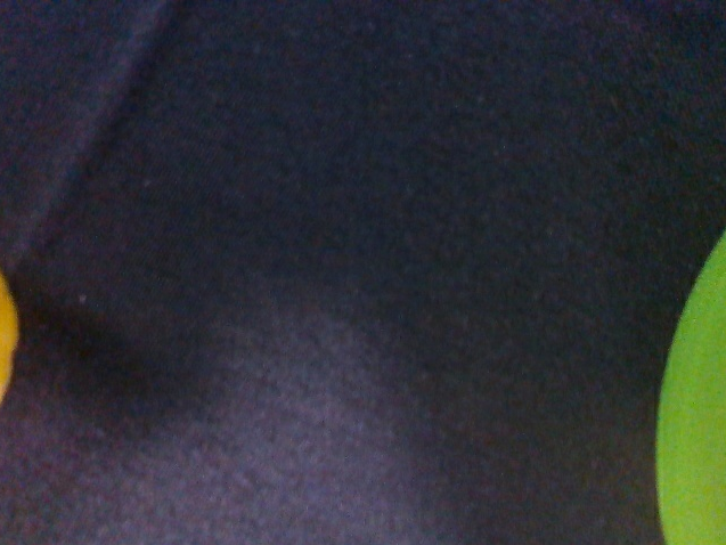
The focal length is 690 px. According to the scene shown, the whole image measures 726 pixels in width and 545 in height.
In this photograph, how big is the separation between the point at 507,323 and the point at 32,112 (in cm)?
7.3

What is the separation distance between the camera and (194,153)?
9.8 cm

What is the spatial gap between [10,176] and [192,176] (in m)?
0.03

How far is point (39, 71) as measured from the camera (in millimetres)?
99

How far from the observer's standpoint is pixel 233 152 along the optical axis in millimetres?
98

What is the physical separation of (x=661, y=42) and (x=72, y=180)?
8.4 cm

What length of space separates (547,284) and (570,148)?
0.75 inches

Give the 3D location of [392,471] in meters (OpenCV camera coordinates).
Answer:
(0.004, 0.028, 0.097)

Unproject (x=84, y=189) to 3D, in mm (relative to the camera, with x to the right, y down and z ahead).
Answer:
(-39, -12, 99)

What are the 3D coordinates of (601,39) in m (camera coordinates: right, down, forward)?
(0.033, -0.032, 0.096)

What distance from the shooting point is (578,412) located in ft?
0.32

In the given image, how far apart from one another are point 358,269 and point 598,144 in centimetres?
3.8

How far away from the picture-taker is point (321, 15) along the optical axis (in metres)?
0.10

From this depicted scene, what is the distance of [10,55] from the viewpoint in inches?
3.90

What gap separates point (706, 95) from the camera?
3.78 inches

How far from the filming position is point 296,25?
9.8cm

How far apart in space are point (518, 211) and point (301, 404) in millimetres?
41

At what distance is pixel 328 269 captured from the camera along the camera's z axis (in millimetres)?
97
